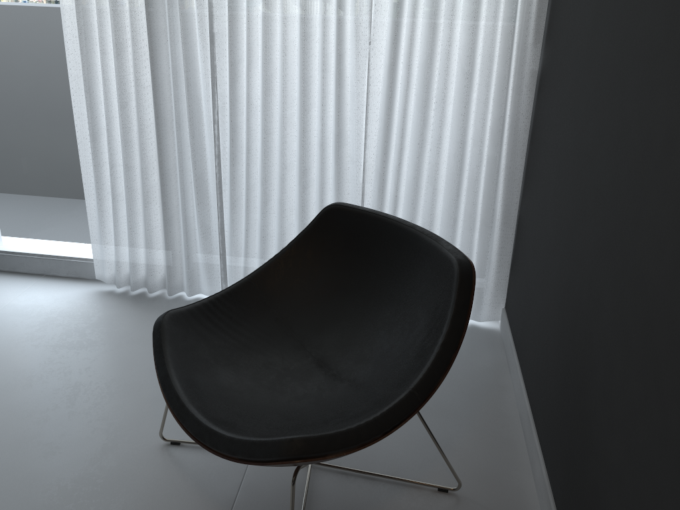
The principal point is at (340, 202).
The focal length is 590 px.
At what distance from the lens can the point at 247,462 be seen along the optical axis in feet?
4.20

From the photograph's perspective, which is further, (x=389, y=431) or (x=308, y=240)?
(x=308, y=240)

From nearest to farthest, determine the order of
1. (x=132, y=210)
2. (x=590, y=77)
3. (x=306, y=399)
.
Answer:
(x=590, y=77)
(x=306, y=399)
(x=132, y=210)

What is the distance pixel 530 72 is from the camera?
2153 millimetres

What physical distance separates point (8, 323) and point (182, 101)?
117 centimetres

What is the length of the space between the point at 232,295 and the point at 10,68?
1562mm

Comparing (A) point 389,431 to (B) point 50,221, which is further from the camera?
(B) point 50,221

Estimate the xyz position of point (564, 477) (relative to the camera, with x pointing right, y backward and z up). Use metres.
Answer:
(0.57, -1.48, -0.69)

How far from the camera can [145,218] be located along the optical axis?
2.55m

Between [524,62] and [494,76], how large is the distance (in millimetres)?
118

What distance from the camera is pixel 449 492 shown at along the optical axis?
170 cm

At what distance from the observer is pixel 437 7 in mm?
2089

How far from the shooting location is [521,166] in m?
2.27

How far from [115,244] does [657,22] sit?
7.42ft

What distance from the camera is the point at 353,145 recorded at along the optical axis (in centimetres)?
234

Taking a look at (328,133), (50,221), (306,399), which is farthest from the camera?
(50,221)

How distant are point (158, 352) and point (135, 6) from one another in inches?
53.9

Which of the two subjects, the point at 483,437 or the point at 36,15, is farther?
the point at 36,15

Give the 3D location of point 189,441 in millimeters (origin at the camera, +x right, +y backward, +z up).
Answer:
(-470, -1832, -745)

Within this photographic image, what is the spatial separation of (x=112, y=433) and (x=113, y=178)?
3.57ft

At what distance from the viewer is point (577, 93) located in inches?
64.3

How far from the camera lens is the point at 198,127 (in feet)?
7.87

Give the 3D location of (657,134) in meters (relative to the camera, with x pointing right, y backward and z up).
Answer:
(0.58, -1.08, 0.13)
